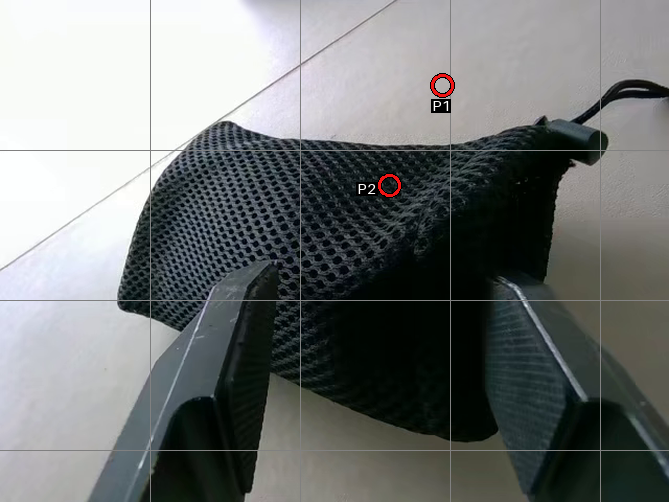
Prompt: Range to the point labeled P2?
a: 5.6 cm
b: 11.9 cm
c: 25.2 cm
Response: b: 11.9 cm

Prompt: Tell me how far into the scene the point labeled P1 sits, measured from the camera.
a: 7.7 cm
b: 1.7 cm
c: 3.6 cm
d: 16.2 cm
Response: d: 16.2 cm

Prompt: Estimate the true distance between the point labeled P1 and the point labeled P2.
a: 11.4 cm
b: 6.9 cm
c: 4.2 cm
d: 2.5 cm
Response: b: 6.9 cm

